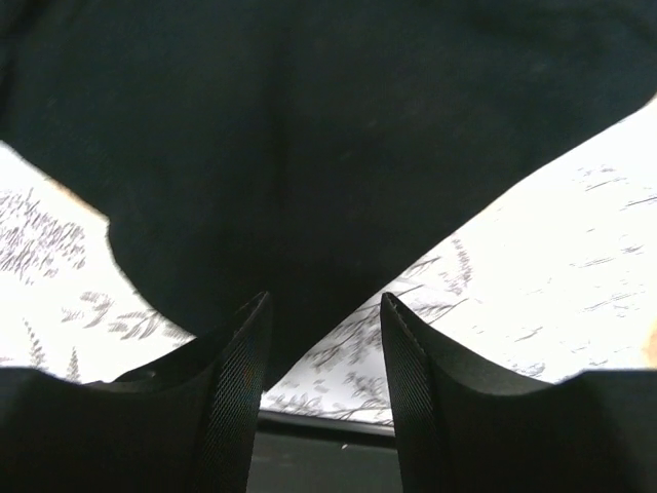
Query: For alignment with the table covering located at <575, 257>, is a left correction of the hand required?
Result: No
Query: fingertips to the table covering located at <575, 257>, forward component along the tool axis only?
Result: 2 cm
